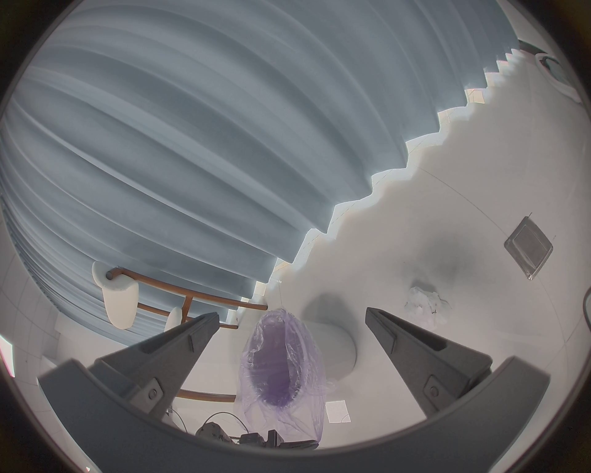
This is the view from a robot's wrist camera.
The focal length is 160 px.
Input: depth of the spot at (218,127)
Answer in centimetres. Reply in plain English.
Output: The camera is separated from the spot at (218,127) by 36.5 cm.
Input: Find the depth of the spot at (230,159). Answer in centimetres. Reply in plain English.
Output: The camera is separated from the spot at (230,159) by 39.6 cm.
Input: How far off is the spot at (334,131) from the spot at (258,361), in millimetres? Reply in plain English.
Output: The distance separating the spot at (258,361) and the spot at (334,131) is roughly 673 mm.
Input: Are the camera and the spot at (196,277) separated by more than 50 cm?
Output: Yes.
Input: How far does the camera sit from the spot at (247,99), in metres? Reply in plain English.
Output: From where the picture was taken, the spot at (247,99) is about 0.314 m away.
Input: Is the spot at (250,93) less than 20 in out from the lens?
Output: Yes.
